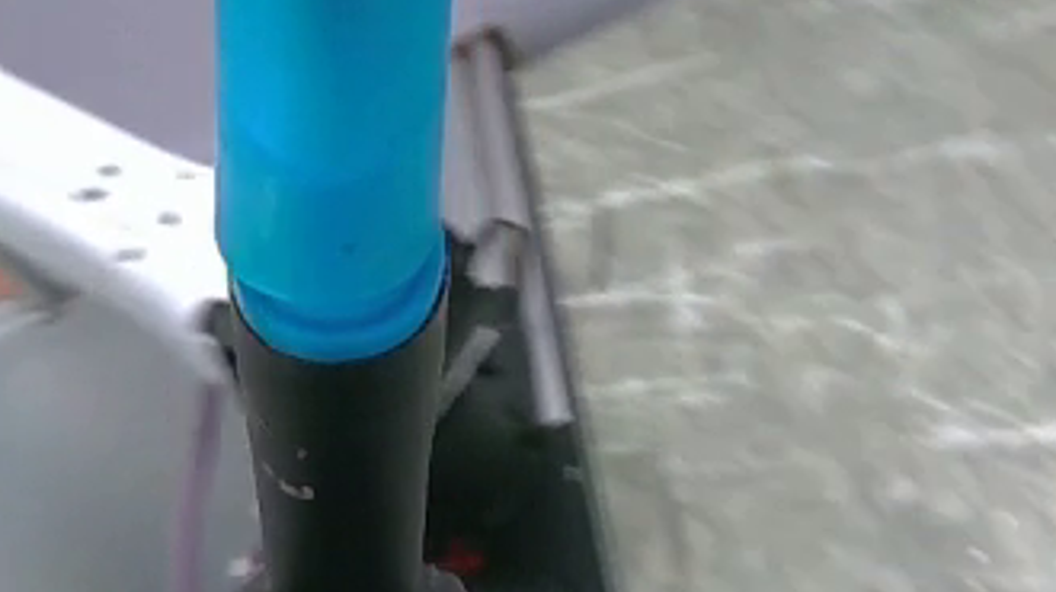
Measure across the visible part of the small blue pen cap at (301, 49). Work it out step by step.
True size ~ 1.4 cm
Opposite edges: (219, 49), (446, 49)
Size in pixels = 446 - 219 = 227 px
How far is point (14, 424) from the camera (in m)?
0.729
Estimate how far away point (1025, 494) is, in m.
0.403
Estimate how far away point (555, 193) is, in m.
0.599
